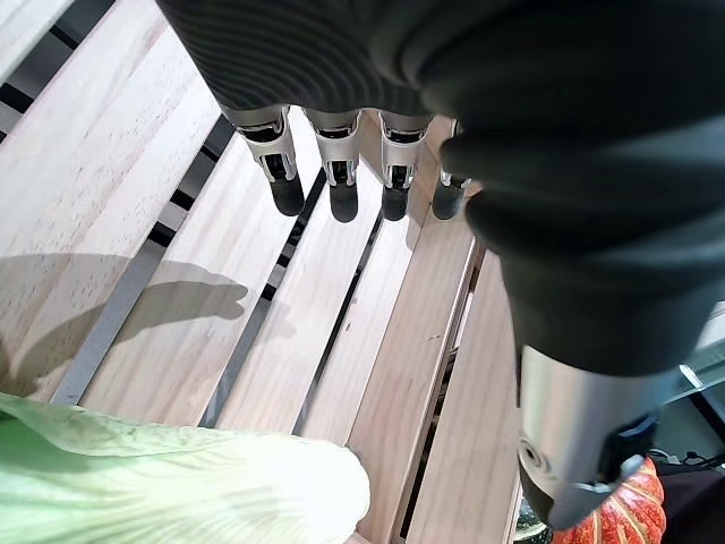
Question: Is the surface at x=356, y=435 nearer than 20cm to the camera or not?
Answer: No.

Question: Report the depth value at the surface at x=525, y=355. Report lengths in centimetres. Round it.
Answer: 7cm.

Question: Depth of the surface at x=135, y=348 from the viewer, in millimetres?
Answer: 180mm.

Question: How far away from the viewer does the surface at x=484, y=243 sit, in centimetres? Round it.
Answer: 6cm.

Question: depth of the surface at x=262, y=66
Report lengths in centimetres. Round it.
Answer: 7cm.

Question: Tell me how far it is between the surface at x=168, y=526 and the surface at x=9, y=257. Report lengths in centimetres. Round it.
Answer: 12cm.

